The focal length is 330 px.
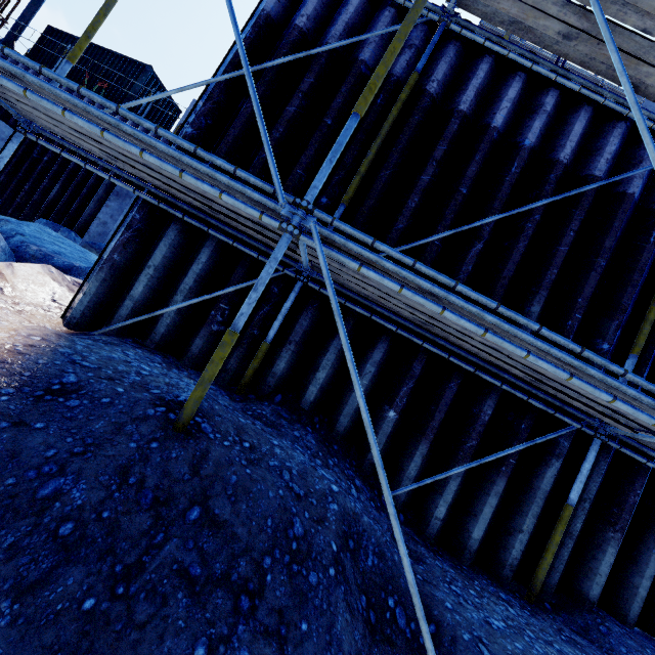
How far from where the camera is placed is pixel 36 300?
429 centimetres

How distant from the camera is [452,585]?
3.13 metres

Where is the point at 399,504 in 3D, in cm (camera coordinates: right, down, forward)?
(85, 208, 387)

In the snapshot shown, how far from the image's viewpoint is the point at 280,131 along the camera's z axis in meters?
4.31

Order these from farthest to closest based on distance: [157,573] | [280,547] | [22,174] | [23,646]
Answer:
[22,174] > [280,547] > [157,573] > [23,646]

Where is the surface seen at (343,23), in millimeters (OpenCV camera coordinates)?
(217, -4169, 4484)

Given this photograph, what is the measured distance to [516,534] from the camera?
3877 millimetres

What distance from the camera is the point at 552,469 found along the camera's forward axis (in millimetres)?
3939

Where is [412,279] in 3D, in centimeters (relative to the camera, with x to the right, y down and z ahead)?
(65, -36, 247)

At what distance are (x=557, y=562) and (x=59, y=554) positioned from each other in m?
4.87

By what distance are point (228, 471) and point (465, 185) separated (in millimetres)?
4282

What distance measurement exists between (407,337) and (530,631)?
9.86 feet

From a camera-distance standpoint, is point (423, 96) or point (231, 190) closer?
point (231, 190)

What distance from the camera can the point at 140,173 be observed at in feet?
12.1

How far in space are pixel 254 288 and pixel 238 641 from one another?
2.02 meters

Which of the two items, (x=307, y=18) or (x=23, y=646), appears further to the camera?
(x=307, y=18)

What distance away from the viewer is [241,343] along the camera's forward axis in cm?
402

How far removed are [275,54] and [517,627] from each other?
23.0ft

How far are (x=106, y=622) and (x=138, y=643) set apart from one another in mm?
168

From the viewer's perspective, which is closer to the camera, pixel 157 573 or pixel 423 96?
pixel 157 573

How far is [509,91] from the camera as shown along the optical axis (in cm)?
443

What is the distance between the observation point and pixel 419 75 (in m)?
4.59

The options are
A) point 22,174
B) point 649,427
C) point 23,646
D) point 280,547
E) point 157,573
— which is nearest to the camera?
point 23,646
